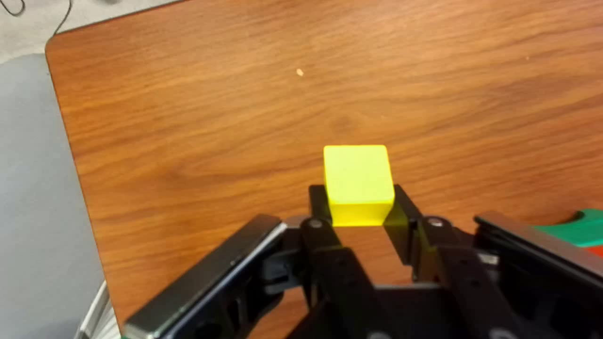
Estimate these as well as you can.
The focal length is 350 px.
What's the camera's distance to the yellow triangular block at pixel (358, 173)?

15.8 cm

Ranking the surface at (346, 71) and the surface at (565, 273) by distance from the camera, which comes out farther?

The surface at (346, 71)

How far off is the surface at (292, 40) from whoever took this picture?

26.5 cm

Quick one: depth of the surface at (282, 317)?

28.3 cm

What is the depth value of the surface at (439, 77)?

26.4 cm

So how far away from us is the surface at (448, 242) in this picture?

11.2 cm

